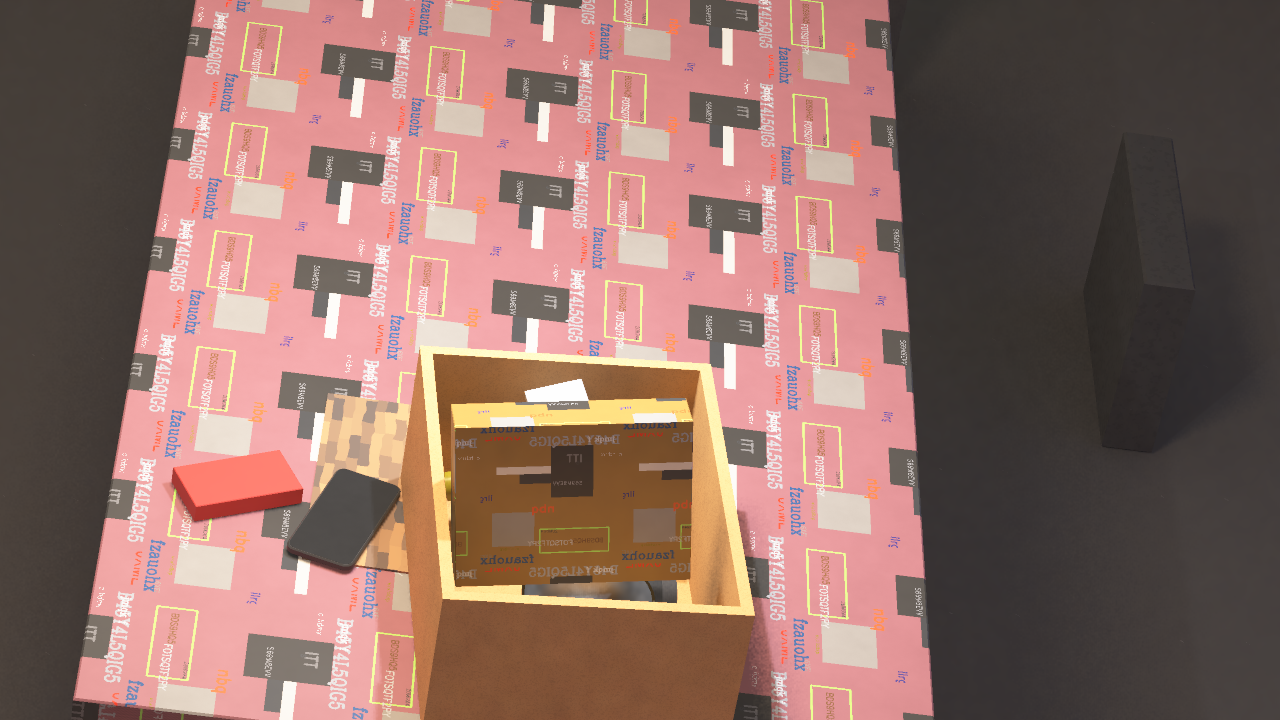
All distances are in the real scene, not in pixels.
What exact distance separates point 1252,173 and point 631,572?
9.683ft

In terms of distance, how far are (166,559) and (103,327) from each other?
1.89 metres

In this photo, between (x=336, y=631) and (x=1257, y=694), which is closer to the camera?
(x=336, y=631)

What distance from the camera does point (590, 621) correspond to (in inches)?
167.44

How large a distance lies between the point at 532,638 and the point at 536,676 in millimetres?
48

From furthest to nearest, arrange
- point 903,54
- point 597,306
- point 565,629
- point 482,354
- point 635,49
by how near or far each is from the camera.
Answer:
1. point 903,54
2. point 635,49
3. point 597,306
4. point 482,354
5. point 565,629

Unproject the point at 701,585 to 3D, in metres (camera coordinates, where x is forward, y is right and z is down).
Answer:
(4.490, 0.062, 0.226)

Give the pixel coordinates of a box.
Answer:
[571, 491]

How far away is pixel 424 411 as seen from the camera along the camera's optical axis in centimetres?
446.2

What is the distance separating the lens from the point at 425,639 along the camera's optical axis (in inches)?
170.63

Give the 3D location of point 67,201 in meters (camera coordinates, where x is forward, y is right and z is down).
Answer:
(6.562, -0.839, -0.232)

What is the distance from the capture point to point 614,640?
14.009 ft

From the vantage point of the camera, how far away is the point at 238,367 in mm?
4750

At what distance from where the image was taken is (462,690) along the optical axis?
14.075 feet

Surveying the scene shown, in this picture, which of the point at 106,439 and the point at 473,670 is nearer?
the point at 473,670

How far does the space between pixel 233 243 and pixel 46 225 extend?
163.0cm

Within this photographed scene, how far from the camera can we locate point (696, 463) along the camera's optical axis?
179.59 inches

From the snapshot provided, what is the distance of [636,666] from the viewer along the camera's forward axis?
4.29m
